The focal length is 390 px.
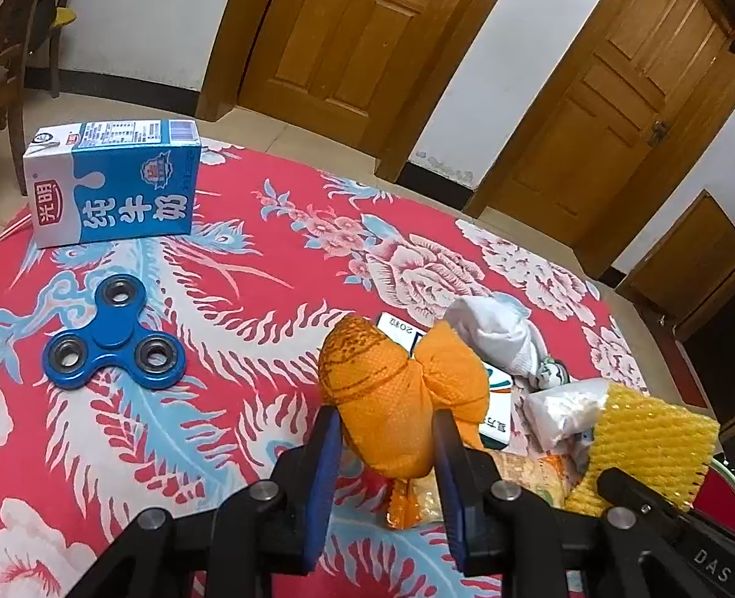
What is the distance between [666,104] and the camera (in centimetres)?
142.0

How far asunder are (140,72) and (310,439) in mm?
1954

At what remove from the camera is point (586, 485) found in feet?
0.591

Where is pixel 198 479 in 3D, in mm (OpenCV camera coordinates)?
(-71, 73, 134)

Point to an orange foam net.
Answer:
(395, 387)

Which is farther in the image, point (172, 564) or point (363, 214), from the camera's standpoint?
point (363, 214)

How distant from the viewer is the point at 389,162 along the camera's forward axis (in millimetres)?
1661

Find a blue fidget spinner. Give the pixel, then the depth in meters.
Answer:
(114, 337), 0.149 meters

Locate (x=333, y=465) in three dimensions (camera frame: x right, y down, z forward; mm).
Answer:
(-10, 47, 101)

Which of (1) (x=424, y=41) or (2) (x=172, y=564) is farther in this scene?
(1) (x=424, y=41)

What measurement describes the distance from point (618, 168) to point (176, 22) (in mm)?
2359

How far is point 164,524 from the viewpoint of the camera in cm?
6.3

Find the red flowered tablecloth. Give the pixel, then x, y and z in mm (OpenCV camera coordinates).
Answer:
(207, 294), at (-89, -3, 202)

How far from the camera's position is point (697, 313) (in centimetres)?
194.9

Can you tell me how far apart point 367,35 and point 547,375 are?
174.6cm

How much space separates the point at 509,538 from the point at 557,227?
2.342 metres

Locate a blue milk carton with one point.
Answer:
(110, 190)

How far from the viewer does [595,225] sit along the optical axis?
1.997 meters

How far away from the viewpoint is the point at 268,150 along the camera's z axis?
1499mm

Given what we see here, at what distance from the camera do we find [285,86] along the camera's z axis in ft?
5.398
